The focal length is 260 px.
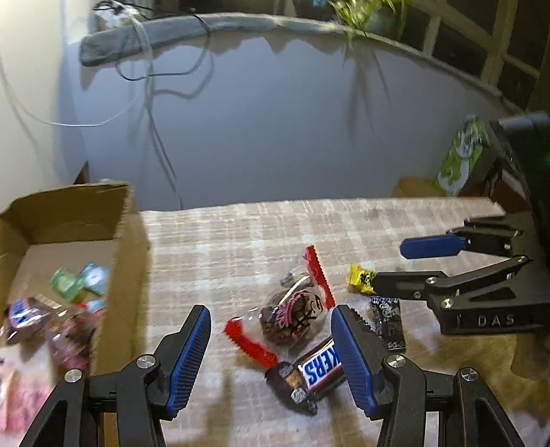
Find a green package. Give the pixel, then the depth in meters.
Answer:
(464,160), 0.695 meters

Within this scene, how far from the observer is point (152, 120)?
0.535 meters

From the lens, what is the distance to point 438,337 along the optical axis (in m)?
0.182

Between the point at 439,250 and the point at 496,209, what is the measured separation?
0.314 m

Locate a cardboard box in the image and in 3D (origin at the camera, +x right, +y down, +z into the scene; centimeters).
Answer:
(63, 215), at (-20.0, -1.2, 19.0)

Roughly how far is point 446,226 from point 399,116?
0.505 meters

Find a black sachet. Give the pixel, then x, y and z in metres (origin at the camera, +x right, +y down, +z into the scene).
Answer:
(387, 322), at (0.088, 0.075, 0.180)

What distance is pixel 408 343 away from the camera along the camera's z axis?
0.178 metres

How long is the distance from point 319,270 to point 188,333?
11.8cm

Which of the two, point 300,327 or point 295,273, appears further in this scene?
point 295,273

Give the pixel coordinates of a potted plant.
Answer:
[374,2]

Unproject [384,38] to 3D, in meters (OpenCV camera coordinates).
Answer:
(0.270, -0.466, 0.492)

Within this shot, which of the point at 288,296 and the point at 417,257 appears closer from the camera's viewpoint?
the point at 288,296

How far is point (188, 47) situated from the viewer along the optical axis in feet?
1.451

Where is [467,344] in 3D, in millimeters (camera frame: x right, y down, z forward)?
(181, 109, 176)

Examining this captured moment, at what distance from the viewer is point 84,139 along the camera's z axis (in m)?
0.507

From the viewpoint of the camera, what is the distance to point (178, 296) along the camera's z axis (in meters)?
0.189

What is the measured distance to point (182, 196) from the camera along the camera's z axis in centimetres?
70.2

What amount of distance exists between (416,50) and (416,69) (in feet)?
0.183

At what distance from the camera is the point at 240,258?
223mm

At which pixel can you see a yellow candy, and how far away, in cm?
(361, 277), 20.9 cm

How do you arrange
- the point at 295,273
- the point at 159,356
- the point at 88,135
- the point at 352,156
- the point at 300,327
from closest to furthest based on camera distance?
the point at 159,356 < the point at 300,327 < the point at 295,273 < the point at 88,135 < the point at 352,156
